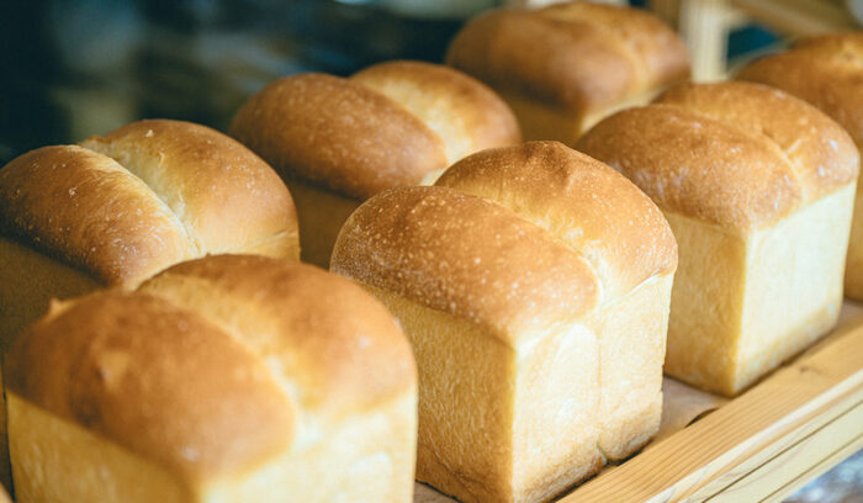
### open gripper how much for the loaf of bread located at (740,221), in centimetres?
10.3

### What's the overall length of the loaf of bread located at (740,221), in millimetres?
165

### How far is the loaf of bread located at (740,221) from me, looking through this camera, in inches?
31.6

